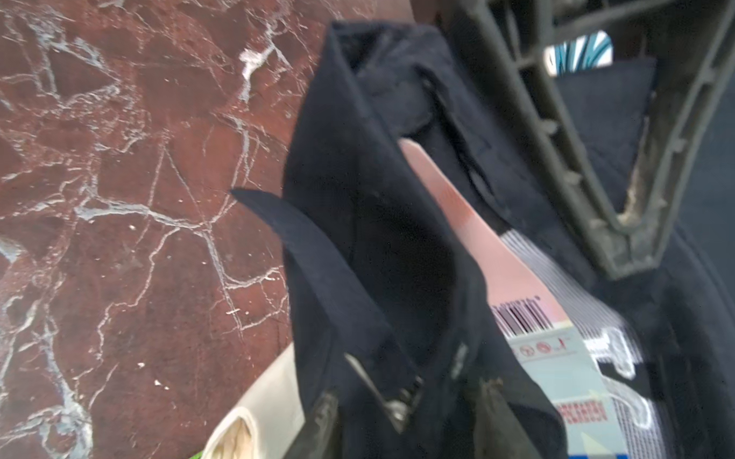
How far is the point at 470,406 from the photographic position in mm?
92

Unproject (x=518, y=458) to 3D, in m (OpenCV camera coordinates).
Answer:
(0.029, 0.040, 0.070)

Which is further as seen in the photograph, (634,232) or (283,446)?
(283,446)

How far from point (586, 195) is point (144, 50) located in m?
0.39

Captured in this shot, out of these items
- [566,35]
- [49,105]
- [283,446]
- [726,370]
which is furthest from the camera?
[49,105]

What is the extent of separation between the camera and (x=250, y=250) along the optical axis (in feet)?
1.05

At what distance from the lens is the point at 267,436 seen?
6.51 inches

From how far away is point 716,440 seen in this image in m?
0.09

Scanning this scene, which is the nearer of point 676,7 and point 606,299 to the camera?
point 676,7

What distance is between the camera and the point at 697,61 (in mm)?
67

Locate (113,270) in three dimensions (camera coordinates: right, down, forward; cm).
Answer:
(-17.2, 2.5, 27.5)

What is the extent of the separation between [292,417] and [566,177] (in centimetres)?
15.8

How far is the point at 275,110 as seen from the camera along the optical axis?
0.38m

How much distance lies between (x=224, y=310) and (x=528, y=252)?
25.4cm

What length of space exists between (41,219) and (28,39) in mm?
143

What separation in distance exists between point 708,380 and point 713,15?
0.290ft

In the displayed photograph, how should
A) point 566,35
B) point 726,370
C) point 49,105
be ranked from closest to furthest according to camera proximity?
point 566,35, point 726,370, point 49,105

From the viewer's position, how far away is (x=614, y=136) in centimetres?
8.4

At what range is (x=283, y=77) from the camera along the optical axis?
39.9cm

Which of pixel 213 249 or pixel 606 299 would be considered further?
pixel 213 249

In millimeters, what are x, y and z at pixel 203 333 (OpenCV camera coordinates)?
(-116, 69, 284)

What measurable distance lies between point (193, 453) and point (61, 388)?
0.09m

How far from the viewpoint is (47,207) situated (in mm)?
271
